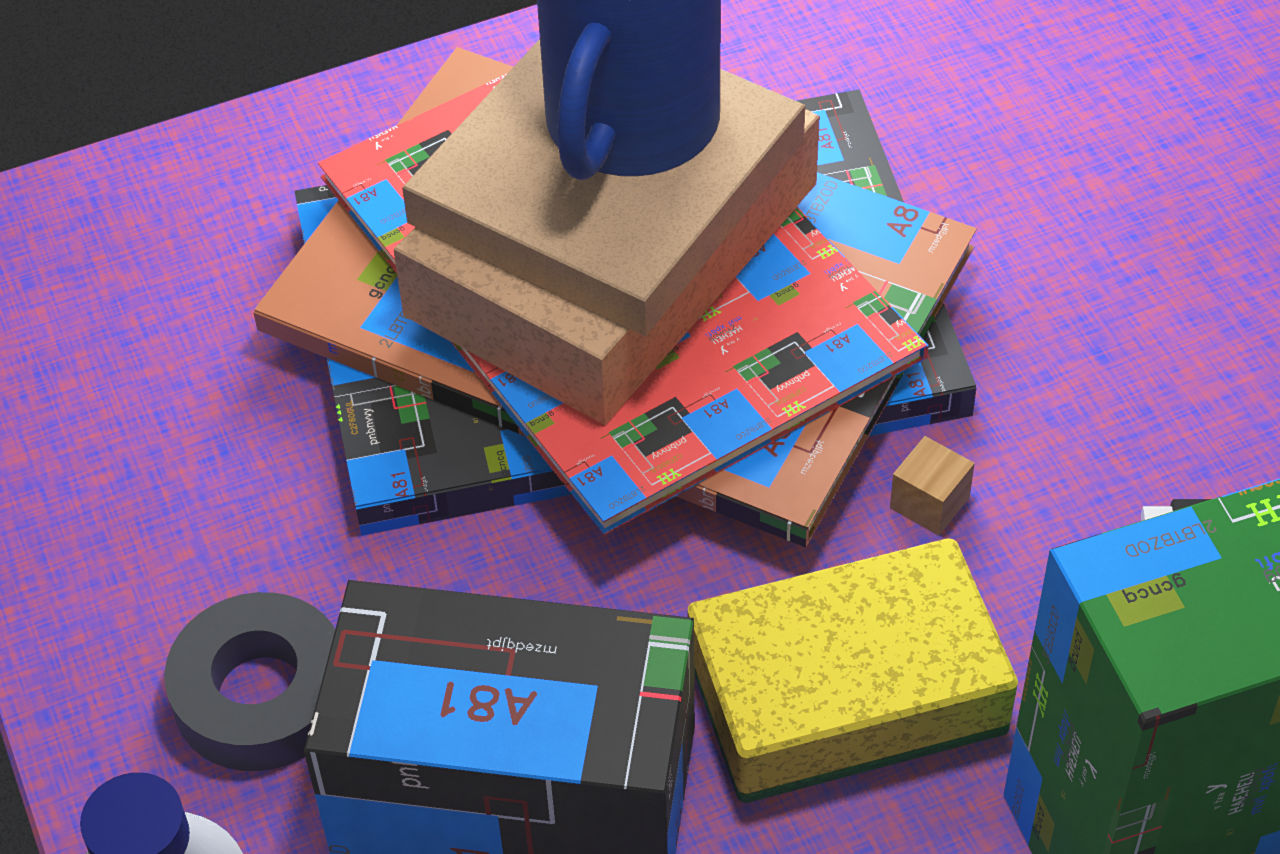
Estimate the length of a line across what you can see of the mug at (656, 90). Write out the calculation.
Real size ≈ 6.7 cm
Opposite edges: (543, 90), (720, 90)
Apparent size = 720 - 543 = 177 px
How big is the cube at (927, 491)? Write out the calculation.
Real size ≈ 3.2 cm
Opposite edges: (911, 520), (951, 450)
Apparent size = √((951 - 911)² + (520 - 450)²) = 81 px
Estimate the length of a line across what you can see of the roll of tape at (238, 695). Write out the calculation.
Real size ≈ 6.8 cm
Opposite edges: (222, 765), (263, 592)
Apparent size = √((263 - 222)² + (765 - 592)²) = 178 px
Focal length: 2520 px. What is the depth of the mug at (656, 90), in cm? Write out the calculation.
Depth = focal length × real size / apparent size = 2520 × 6.7 / 177 = 95.4 cm
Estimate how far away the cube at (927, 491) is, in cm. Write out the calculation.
Depth = focal length × real size / apparent size = 2520 × 3.2 / 81 = 99.6 cm
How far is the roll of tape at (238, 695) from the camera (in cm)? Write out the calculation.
Depth = focal length × real size / apparent size = 2520 × 6.8 / 178 = 96.3 cm
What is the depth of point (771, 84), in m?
1.133
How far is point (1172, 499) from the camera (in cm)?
99.0
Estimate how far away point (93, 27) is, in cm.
247.3
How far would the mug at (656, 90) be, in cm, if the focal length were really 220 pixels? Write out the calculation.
Depth = focal length × real size / apparent size = 220 × 6.7 / 177 = 8.3 cm
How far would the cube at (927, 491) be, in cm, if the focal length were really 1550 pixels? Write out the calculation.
Depth = focal length × real size / apparent size = 1550 × 3.2 / 81 = 61.2 cm
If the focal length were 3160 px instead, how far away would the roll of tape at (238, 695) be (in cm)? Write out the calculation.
Depth = focal length × real size / apparent size = 3160 × 6.8 / 178 = 120.7 cm
